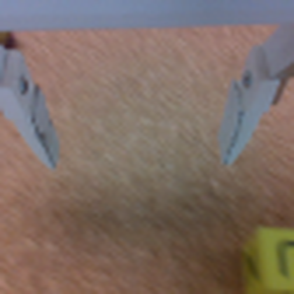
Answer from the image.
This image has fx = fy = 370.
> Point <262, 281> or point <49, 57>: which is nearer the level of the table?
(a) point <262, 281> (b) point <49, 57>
(b) point <49, 57>
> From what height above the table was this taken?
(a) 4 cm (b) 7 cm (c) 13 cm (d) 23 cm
(d) 23 cm
